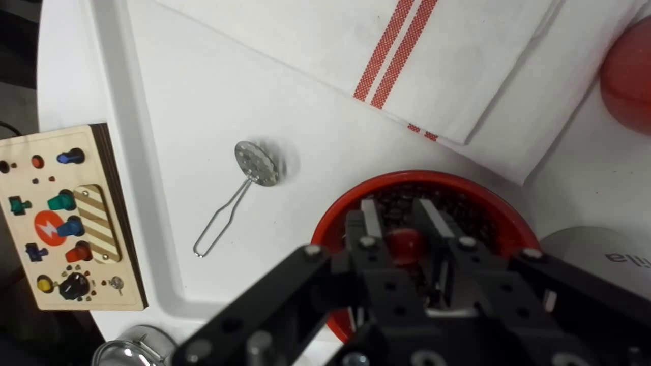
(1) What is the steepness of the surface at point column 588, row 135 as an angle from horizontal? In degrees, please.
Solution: approx. 0 degrees
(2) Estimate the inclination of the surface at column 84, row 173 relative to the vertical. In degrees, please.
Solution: approx. 86 degrees
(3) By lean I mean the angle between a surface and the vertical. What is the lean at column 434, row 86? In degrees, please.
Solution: approx. 89 degrees
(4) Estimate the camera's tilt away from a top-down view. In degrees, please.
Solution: approx. 22 degrees
